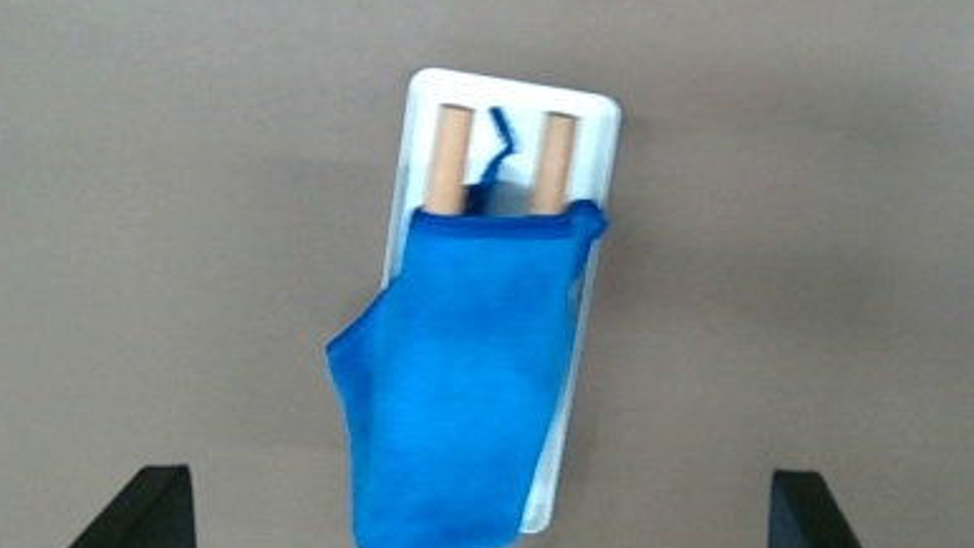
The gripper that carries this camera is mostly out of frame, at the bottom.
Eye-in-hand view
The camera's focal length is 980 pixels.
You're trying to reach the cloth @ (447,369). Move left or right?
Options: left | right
left
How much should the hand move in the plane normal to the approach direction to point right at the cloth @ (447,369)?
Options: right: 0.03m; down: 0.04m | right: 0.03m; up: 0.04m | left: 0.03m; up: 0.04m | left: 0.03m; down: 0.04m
left: 0.03m; down: 0.04m
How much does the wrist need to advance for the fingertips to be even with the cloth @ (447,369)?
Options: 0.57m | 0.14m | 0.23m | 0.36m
0.23m
